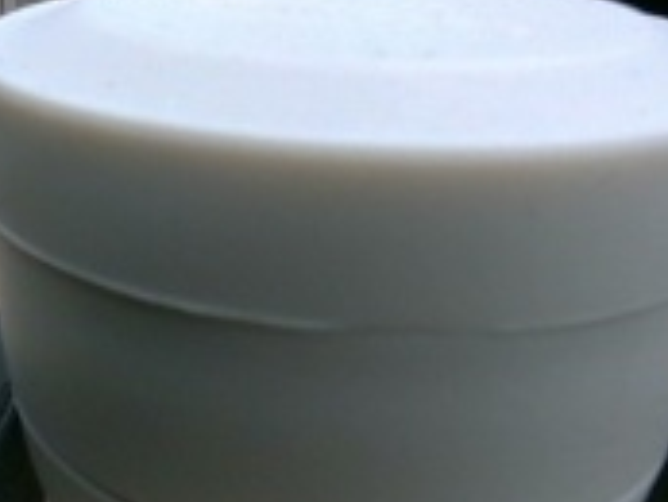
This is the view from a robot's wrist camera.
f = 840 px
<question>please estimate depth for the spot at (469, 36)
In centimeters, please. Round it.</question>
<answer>Approximately 6cm</answer>
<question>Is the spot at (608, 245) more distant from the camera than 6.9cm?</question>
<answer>No</answer>
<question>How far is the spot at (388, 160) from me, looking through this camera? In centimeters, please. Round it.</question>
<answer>Approximately 4cm</answer>
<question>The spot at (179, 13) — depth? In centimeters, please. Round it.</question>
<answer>Approximately 7cm</answer>
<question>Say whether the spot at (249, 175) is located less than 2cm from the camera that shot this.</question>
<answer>No</answer>
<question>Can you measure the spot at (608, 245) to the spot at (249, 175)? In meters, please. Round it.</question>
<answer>Approximately 0.02m</answer>
